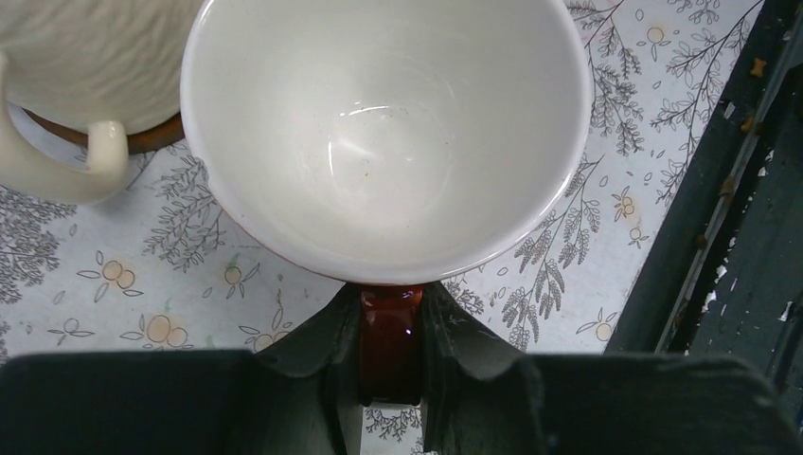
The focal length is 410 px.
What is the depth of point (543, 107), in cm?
12.3
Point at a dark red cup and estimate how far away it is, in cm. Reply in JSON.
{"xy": [386, 133], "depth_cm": 15.6}
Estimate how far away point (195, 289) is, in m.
0.197
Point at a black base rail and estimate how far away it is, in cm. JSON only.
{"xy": [739, 237], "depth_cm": 20.6}
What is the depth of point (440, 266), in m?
0.106
